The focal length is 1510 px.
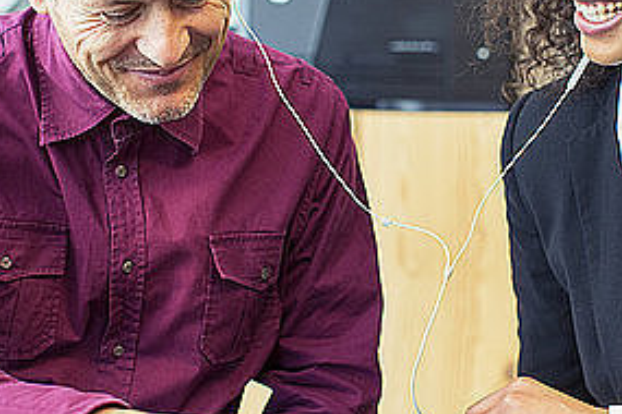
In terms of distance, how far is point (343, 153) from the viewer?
1.54 m

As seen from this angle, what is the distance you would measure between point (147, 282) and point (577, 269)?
42cm

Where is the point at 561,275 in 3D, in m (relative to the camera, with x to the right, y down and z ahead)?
(0.25, 0.07, 1.53)

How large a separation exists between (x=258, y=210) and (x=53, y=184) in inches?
7.9

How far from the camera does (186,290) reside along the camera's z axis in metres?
1.45

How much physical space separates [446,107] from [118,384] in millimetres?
1209

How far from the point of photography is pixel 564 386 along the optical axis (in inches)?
61.3

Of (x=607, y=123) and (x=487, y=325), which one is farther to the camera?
(x=487, y=325)

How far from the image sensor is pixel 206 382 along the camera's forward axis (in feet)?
4.87

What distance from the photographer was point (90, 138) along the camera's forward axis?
4.70 feet

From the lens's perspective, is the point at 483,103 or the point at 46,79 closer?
the point at 46,79

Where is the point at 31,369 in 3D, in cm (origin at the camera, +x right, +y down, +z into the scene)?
(-26, 15, 142)

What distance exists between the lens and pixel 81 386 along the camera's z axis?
143 cm

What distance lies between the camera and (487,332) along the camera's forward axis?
8.40 ft

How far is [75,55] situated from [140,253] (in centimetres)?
20

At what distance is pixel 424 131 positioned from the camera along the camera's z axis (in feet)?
8.24

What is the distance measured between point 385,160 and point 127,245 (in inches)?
44.7

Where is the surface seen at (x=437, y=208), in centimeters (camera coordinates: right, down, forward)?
(21, 0, 253)

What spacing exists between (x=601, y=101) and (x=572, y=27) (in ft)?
0.46

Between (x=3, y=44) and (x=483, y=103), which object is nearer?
(x=3, y=44)

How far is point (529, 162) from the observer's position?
156 centimetres
